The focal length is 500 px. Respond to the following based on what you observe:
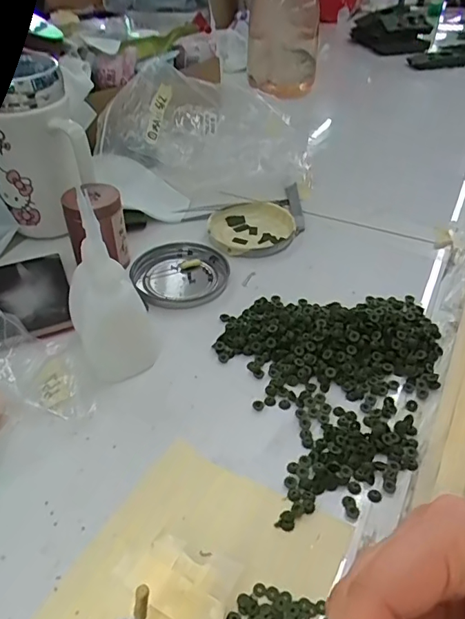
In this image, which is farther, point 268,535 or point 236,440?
point 236,440

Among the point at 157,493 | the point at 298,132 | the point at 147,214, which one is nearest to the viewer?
the point at 157,493

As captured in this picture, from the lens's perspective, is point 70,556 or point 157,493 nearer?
point 70,556

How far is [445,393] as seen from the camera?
0.31 m

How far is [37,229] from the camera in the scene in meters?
0.44

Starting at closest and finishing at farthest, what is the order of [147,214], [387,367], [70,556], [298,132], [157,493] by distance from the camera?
[70,556]
[157,493]
[387,367]
[147,214]
[298,132]

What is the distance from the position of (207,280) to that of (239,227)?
84 mm

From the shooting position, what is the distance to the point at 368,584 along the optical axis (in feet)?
0.53

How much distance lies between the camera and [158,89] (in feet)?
1.69

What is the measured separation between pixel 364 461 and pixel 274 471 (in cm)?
5.1

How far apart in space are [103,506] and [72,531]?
0.02m

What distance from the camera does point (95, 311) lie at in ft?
0.98

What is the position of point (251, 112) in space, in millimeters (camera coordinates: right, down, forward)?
(20, -211, 531)

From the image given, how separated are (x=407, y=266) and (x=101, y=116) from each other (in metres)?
0.34

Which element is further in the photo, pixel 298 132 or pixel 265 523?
pixel 298 132

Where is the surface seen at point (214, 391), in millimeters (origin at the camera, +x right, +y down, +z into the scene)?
(-12, 53, 322)

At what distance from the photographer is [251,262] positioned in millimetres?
429

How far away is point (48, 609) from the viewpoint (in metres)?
0.23

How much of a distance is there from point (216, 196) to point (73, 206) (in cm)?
17.2

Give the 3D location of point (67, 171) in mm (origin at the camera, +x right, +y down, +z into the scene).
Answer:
(-136, -114, 411)

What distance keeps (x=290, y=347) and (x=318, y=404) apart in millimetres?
46

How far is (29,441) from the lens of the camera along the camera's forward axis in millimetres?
294

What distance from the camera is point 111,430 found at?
0.30 meters
